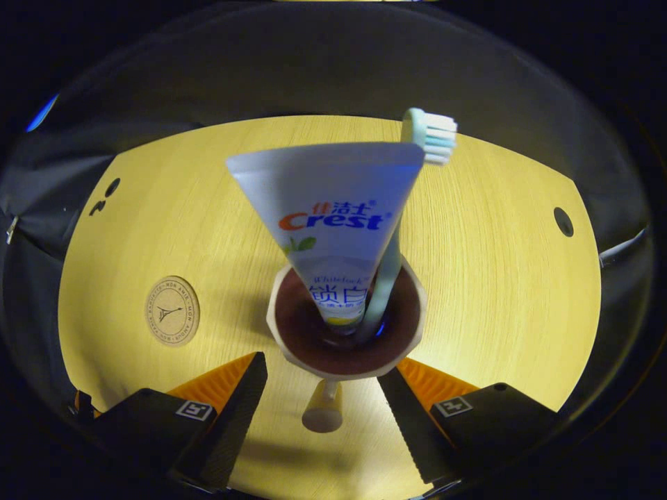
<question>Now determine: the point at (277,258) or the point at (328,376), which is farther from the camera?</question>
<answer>That would be the point at (277,258).</answer>
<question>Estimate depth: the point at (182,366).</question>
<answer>17.8 cm, roughly.</answer>
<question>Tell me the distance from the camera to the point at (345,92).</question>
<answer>I'd say 22.5 cm.</answer>
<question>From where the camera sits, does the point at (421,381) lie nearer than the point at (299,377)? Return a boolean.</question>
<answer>True</answer>
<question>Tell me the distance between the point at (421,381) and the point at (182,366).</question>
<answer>Roughly 24.5 cm.</answer>
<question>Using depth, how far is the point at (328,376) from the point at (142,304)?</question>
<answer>That's roughly 26.9 cm.</answer>
